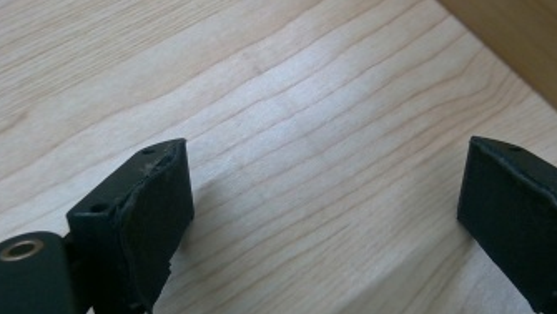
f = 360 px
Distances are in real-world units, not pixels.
### Report the point-to-point distance between the spot at pixel <260, 30> and the spot at pixel <547, 40>. No need to be exact.
9 centimetres

### Need the farther of the spot at pixel <416, 196> and the spot at pixel <185, 30> from the camera.
the spot at pixel <185, 30>

### please estimate depth for the spot at pixel <547, 40>
No need to be exact.
10 centimetres

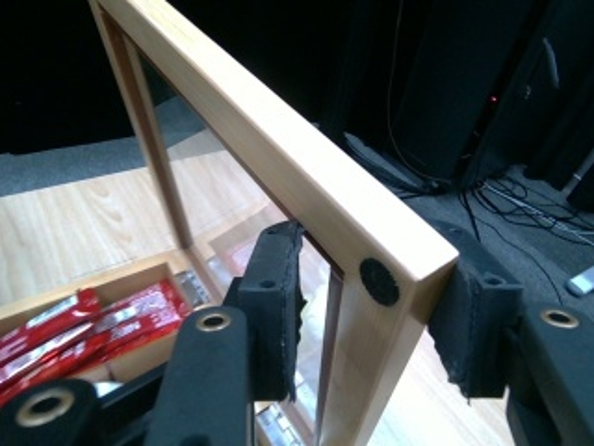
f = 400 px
### Report the point-to-point distance between the spot at pixel <370, 23> and the spot at pixel <489, 142>. No need to be exact.
63 centimetres

### Need the farther of the spot at pixel <47, 190> and the spot at pixel <370, 23> from the camera.
the spot at pixel <370, 23>

### please estimate depth for the spot at pixel <489, 142>
No need to be exact.
150 centimetres

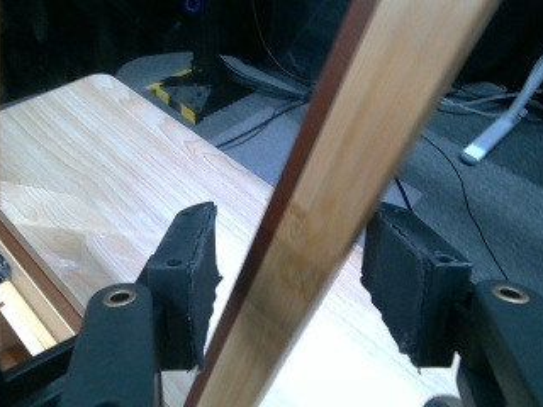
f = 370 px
### Report the point-to-point distance between the spot at pixel <170, 192> and the spot at pixel <477, 245>. No need to be exact.
113 centimetres

### Need the farther of the spot at pixel <357, 178> and the spot at pixel <170, 192> from the camera.
the spot at pixel <170, 192>

### please estimate depth for the spot at pixel <477, 245>
No need to be exact.
120 centimetres

